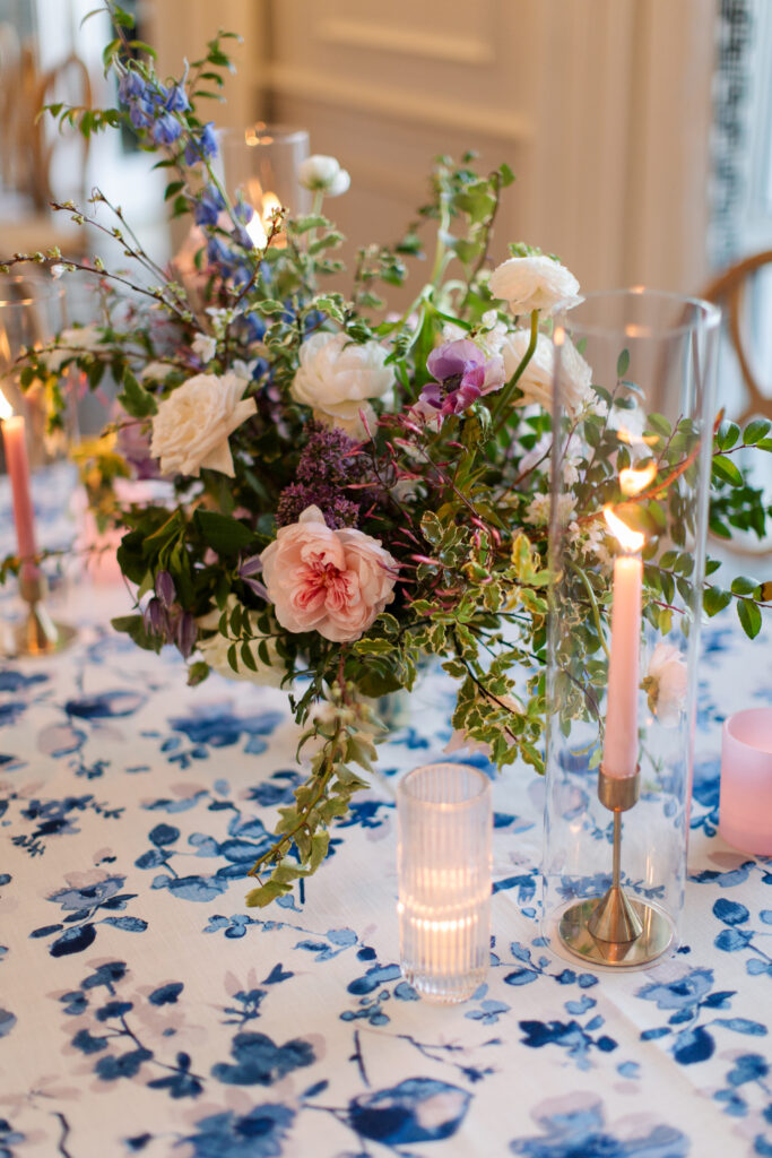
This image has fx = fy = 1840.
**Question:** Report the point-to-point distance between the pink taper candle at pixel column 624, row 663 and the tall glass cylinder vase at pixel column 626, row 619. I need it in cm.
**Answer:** About 2.7 centimeters

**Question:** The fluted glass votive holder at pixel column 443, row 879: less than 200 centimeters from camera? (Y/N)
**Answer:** Y

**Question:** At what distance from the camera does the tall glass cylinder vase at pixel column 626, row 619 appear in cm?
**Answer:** About 103.1 centimeters

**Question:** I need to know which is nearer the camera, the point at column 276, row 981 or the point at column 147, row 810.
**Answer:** The point at column 276, row 981

